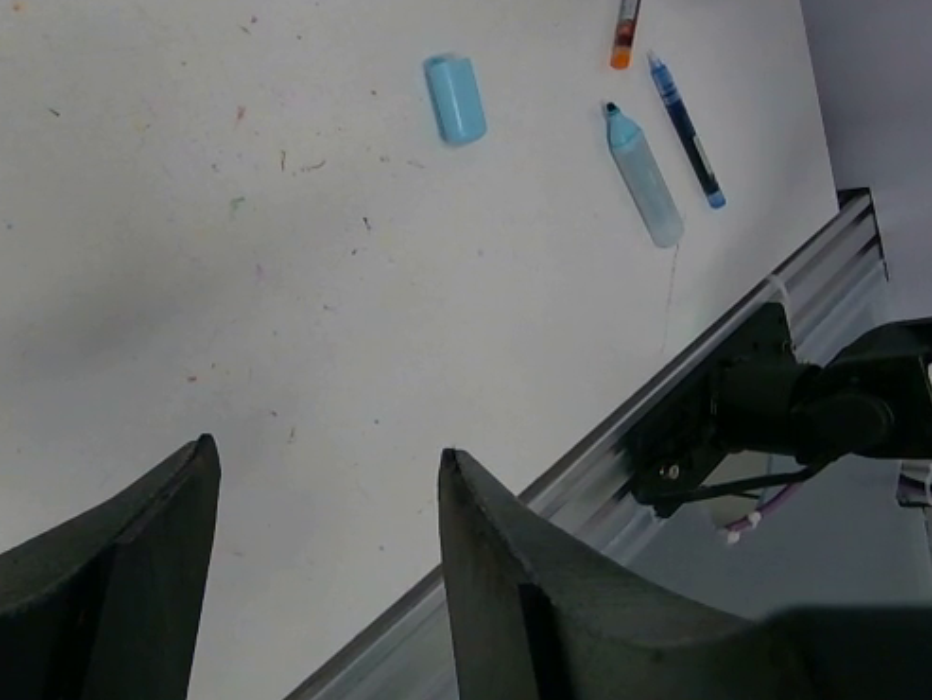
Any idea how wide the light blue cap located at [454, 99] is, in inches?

1.0

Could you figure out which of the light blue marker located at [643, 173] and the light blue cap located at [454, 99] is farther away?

light blue marker

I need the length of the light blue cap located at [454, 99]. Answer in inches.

1.8

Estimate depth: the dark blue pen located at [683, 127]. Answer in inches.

19.3

